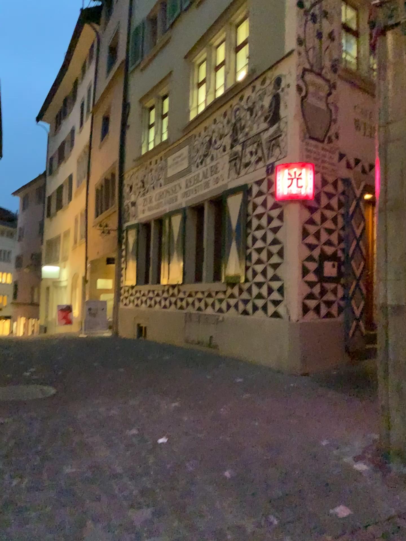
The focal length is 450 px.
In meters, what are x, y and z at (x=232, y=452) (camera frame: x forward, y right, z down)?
(3.32, 0.23, 1.39)

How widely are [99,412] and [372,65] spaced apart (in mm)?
3762

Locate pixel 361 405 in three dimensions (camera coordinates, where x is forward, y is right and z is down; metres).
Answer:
(4.34, 1.54, 1.37)

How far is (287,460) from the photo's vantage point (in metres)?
3.18

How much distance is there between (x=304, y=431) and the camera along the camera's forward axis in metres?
3.73

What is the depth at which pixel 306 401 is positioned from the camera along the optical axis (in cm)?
451

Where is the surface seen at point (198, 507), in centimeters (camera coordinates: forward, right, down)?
(256, -2, 139)

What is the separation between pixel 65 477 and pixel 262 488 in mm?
1240

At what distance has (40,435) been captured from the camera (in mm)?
3510

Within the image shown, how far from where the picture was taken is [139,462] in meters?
3.10

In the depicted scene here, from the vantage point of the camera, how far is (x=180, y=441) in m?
3.50

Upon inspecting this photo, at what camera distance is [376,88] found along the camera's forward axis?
11.5ft

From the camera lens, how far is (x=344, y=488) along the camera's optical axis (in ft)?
9.20

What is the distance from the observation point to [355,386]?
16.2 feet
